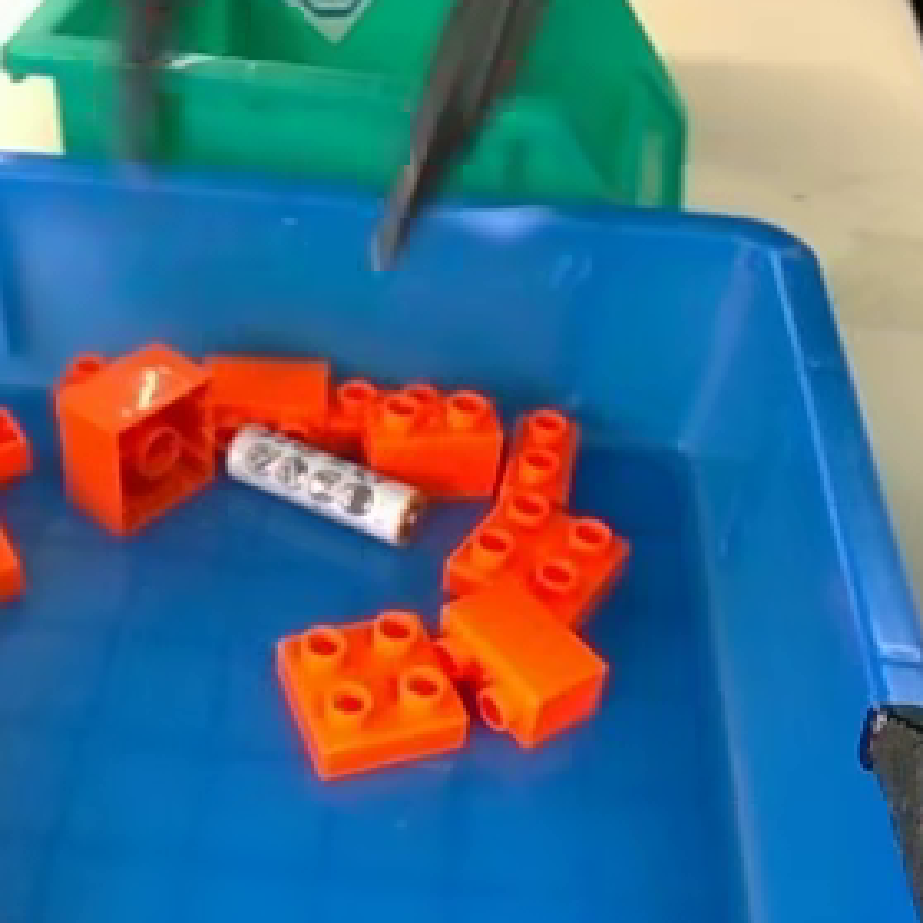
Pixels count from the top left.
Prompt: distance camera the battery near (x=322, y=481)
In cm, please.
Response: 28.6 cm

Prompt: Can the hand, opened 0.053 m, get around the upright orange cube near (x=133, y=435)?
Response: yes

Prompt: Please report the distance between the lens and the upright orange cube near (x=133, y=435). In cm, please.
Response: 28.2 cm

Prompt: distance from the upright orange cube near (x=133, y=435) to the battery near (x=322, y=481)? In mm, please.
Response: 42 mm

